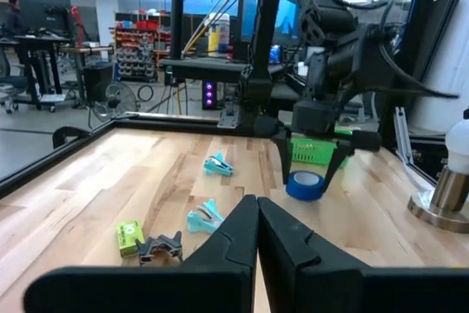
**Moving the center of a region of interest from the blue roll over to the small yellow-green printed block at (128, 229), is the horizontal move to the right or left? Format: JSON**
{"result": "left"}

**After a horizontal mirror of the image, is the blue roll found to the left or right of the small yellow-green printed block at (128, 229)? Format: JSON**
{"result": "left"}

